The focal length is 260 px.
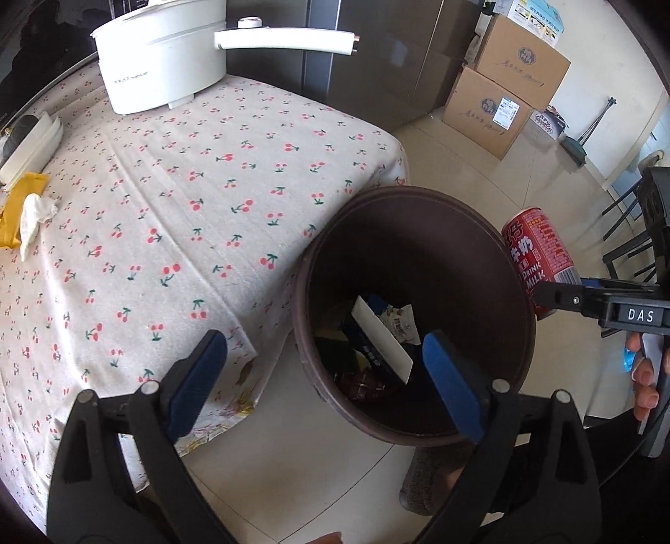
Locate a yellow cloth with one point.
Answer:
(17, 201)

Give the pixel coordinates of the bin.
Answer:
[519,289]

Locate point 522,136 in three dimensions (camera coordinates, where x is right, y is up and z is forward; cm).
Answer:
(124.4, 80.2, 110.7)

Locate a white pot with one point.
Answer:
[161, 59]

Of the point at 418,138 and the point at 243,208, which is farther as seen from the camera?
the point at 418,138

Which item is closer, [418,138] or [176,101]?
[176,101]

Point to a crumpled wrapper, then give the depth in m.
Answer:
(400, 320), 0.431 m

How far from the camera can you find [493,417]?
2.13 inches

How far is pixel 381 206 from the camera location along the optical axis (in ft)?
0.869

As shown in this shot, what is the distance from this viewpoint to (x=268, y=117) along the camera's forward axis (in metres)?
0.268

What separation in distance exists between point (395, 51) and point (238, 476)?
925 mm

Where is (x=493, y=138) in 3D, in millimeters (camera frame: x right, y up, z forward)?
(700, 518, 803)

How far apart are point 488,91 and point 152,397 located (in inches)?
45.47

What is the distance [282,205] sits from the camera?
0.193 meters

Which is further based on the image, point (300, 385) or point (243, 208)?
point (300, 385)

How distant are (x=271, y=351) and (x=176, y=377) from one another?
0.785 feet

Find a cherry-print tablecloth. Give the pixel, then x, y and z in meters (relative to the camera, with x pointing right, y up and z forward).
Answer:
(176, 209), at (-0.121, 0.044, 0.183)

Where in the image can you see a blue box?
(369, 339)

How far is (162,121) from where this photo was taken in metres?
0.261

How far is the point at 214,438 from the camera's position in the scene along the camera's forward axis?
1.138ft

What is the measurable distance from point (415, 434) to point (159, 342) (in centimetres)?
19.1

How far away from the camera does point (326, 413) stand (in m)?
0.399

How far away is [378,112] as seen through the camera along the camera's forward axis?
0.578 meters
